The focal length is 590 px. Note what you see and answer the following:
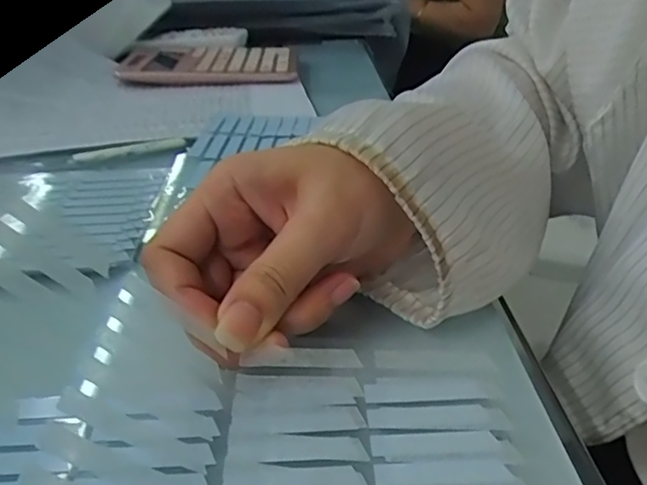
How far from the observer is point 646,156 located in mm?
257

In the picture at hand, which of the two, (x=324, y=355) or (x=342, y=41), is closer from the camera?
(x=324, y=355)

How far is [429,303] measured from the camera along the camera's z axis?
0.26m

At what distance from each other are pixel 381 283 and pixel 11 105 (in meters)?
0.47

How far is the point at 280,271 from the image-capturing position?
20.9 centimetres

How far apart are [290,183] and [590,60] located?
0.591 ft

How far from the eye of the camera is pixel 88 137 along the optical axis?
671 millimetres

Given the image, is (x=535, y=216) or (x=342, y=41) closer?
(x=535, y=216)

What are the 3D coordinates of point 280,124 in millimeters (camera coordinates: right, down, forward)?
(-34, -93, 460)

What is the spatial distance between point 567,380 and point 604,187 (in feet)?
0.36

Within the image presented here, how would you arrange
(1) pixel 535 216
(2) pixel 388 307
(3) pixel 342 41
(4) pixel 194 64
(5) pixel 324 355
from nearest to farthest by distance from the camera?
(5) pixel 324 355
(2) pixel 388 307
(1) pixel 535 216
(4) pixel 194 64
(3) pixel 342 41

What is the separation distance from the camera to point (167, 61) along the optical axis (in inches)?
26.71

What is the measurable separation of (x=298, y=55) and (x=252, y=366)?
19.63 inches

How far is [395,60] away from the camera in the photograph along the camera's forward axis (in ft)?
2.33

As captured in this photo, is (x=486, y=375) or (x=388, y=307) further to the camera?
(x=388, y=307)

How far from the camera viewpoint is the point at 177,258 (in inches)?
8.56

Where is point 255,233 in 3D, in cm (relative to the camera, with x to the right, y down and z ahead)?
(-2.7, -0.3, 23.1)

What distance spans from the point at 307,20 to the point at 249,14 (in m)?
0.08

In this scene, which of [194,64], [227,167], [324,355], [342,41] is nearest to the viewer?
[324,355]

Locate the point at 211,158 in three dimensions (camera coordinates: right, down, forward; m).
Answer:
(-0.079, -0.059, 0.414)

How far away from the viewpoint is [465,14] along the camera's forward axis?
1.12 metres

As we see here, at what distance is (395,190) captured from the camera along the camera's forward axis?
219mm
